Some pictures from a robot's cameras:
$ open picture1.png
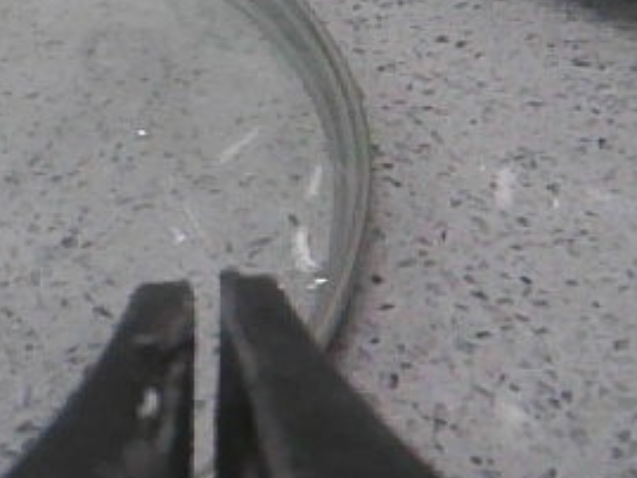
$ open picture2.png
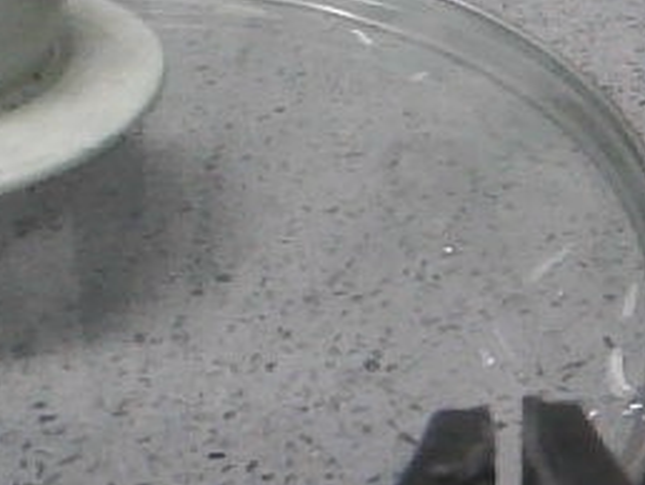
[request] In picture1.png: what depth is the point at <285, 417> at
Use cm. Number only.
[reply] 8.7
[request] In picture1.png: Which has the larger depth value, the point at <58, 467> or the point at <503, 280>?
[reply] point at <503, 280>
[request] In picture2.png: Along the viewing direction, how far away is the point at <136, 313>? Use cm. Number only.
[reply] 21.6
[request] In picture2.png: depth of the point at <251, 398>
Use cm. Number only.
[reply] 19.8
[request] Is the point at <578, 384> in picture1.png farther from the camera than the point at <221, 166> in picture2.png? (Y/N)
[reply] N
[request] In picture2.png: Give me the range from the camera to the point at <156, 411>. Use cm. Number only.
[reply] 19.7
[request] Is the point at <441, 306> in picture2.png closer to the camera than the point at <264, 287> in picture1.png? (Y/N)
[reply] N
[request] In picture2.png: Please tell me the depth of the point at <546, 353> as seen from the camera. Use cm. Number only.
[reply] 20.2
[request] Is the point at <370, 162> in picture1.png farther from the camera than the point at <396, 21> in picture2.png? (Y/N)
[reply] N
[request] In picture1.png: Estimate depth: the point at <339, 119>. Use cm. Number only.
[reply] 23.5
